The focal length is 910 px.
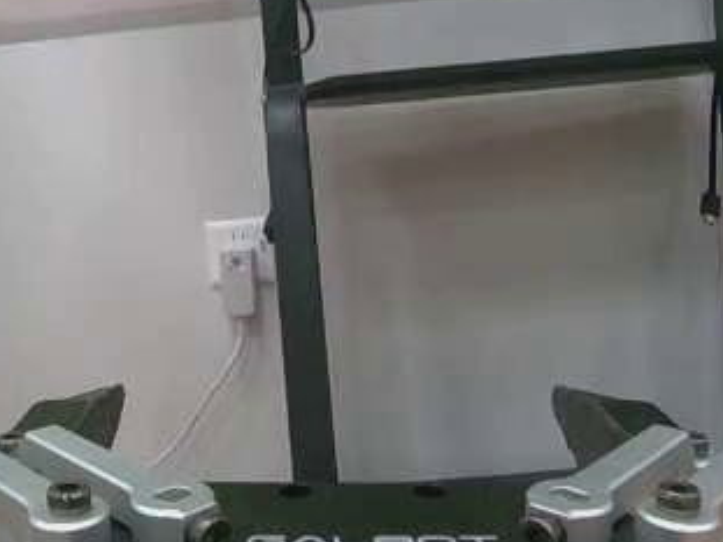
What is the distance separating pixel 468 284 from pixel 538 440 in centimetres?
22.5

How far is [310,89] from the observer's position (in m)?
0.86

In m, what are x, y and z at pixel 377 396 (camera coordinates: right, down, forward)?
(0.019, 0.163, 1.218)

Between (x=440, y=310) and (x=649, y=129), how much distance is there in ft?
1.15

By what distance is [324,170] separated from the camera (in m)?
1.17

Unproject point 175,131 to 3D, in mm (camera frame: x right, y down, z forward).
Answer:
(-243, -182, 1163)

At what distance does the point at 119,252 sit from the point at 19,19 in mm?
332

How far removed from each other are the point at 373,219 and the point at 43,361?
18.99 inches

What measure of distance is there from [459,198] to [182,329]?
0.40 metres

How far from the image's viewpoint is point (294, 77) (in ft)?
3.31

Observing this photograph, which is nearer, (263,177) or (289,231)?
(289,231)

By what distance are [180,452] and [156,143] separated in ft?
1.36

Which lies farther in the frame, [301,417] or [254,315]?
[254,315]

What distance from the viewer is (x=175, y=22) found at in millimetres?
1141

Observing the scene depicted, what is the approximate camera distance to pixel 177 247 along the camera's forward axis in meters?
1.19

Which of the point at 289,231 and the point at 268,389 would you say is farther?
the point at 268,389

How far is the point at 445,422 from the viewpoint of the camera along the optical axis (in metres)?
1.22

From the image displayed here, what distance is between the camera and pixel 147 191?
1175 millimetres

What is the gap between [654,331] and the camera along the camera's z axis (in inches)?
47.55

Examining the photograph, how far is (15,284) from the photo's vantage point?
1194 millimetres

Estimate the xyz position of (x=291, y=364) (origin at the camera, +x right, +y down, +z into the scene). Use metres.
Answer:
(-0.069, 0.090, 0.896)
